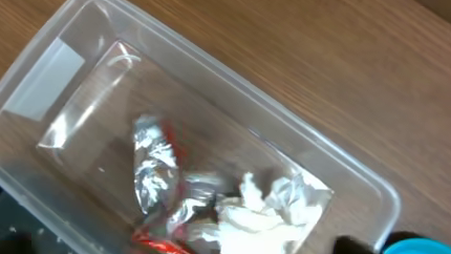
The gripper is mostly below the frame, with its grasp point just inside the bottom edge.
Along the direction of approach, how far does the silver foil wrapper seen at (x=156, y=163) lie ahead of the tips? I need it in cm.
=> about 21.6 centimeters
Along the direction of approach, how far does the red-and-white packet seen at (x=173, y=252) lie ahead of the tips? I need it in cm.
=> about 18.0 centimeters
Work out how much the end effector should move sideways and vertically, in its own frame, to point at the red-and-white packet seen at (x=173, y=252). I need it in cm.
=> 1.0 centimeters to the left and 18.9 centimeters down
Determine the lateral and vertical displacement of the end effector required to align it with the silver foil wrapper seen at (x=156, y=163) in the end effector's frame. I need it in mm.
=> 26 millimeters to the left and 107 millimeters down
